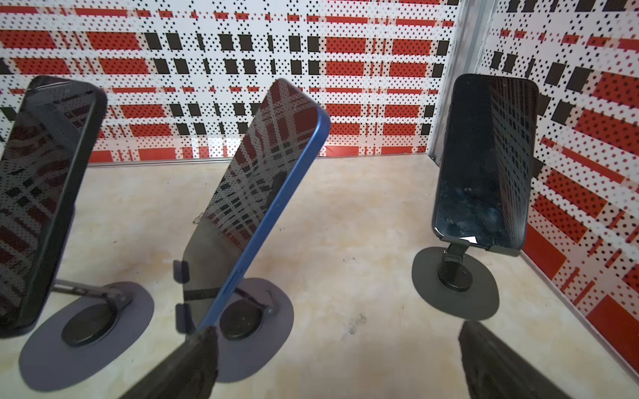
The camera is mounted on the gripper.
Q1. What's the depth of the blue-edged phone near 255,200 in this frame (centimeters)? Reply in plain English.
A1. The blue-edged phone near 255,200 has a depth from the camera of 13.8 centimeters.

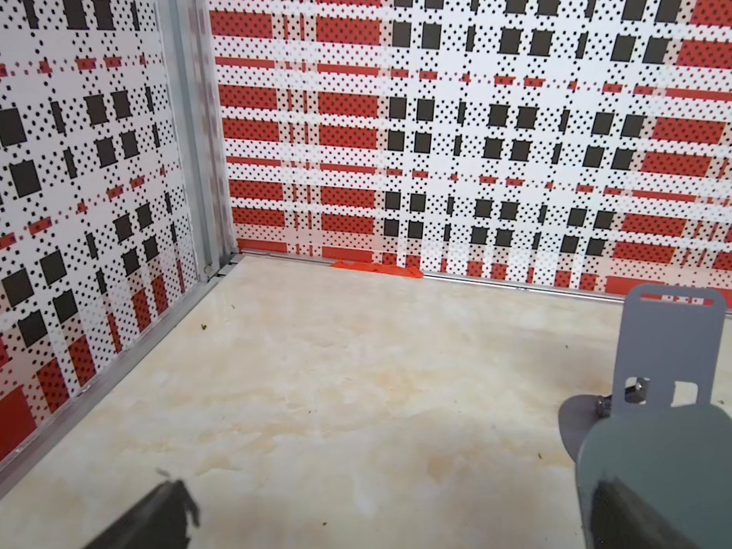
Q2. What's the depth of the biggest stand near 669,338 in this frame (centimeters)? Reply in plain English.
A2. The biggest stand near 669,338 has a depth from the camera of 24.3 centimeters.

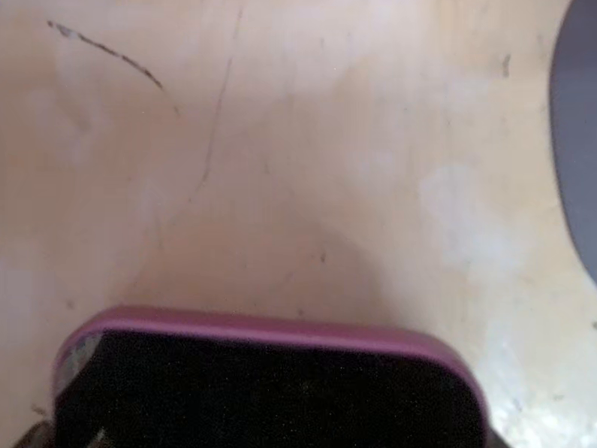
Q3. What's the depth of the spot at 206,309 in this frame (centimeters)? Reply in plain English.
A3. The spot at 206,309 has a depth from the camera of 9.9 centimeters.

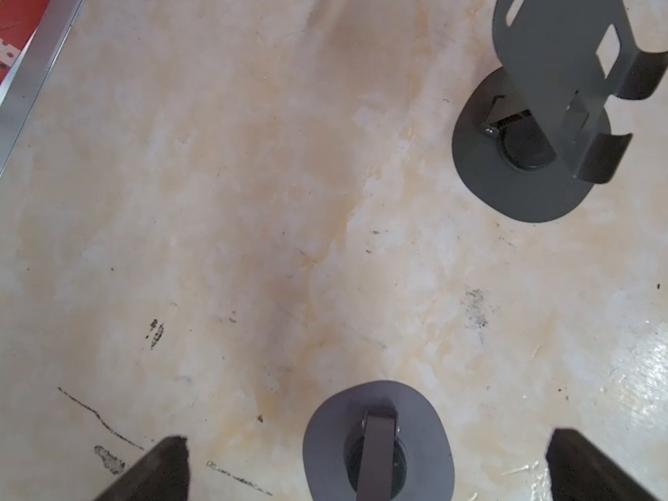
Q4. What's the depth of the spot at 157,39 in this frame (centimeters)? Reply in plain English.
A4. The spot at 157,39 has a depth from the camera of 25.3 centimeters.

